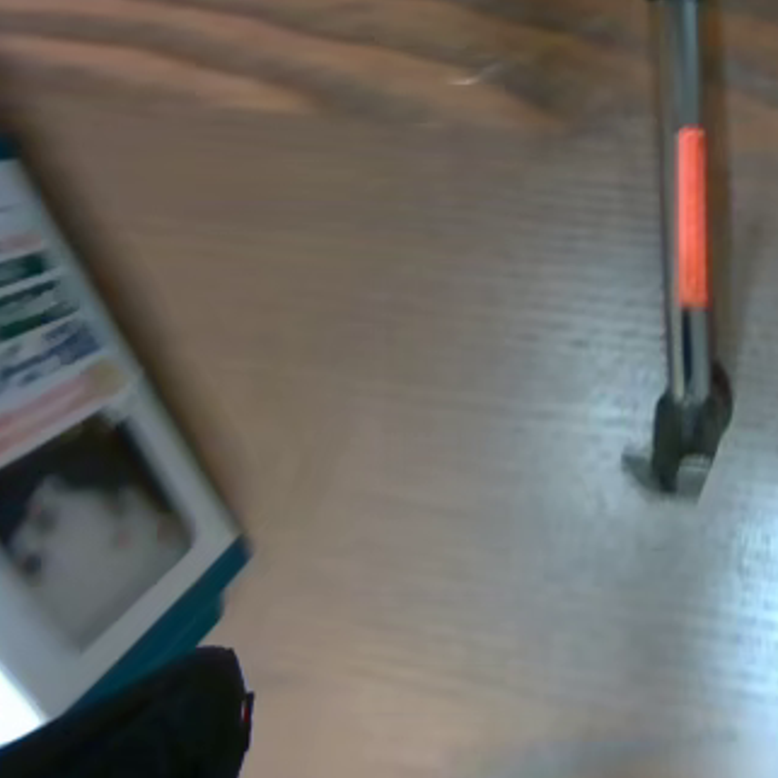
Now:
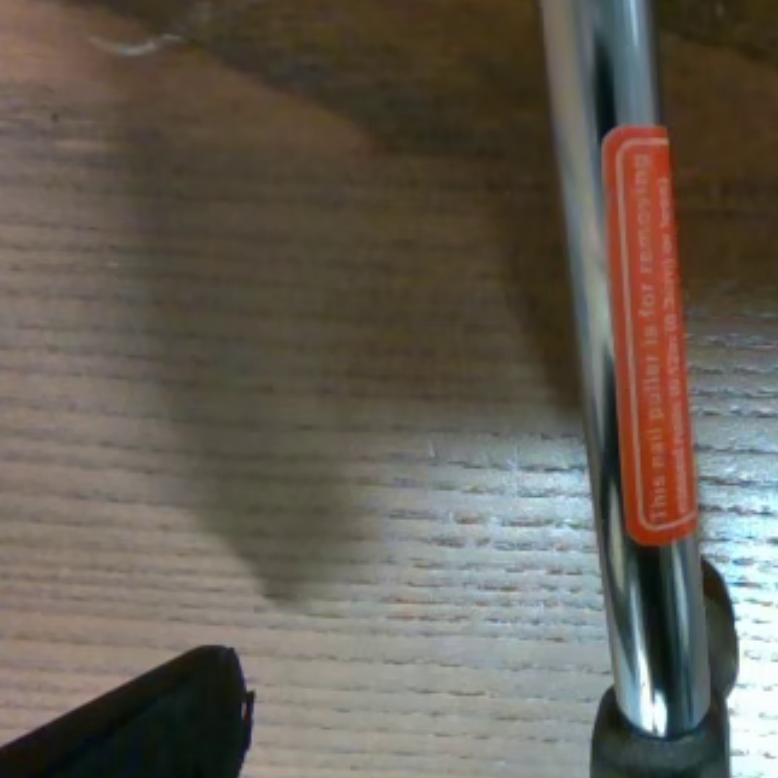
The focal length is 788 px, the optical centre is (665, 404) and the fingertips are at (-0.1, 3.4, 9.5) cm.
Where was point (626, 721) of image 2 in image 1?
[674, 393]
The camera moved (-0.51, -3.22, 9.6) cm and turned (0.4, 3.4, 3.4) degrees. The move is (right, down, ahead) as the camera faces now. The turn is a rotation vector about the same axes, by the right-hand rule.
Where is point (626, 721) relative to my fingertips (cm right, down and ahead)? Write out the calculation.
Match in image 1: (674, 393)
Lens distortion: small
With the camera's turn undone = (674, 393) rotated by (-0.4, -3.4, -3.4) degrees = (627, 399)
Disparity in y = 399 - 721 = -322 px
Pixels from centre = 399 - 404 = -5 px
Depth = (focal length * move down - pixels from centre * move ahead) / disparity = (788 * (-3.22) - (-5) * 9.6) / (-322) = (-2537.36 - (-48)) / (-322) = -2489.36 / (-322) = 7.7 cm
Right of the camera = (x - centre x) * depth / focal length = (626 - 665) * 7.7 / 788 = -0.4 cm
Down from the camera = (y - centre y) * depth / focal length = (721 - 404) * 7.7 / 788 = 3.1 cm
Offset = (right, down, depth) - fingertips = (-0.4, 3.1, 7.7) - (-0.1, 3.4, 9.5) = (-0.3, -0.3, -1.8) cm
Would the fingertips close on that exact spot? maybe
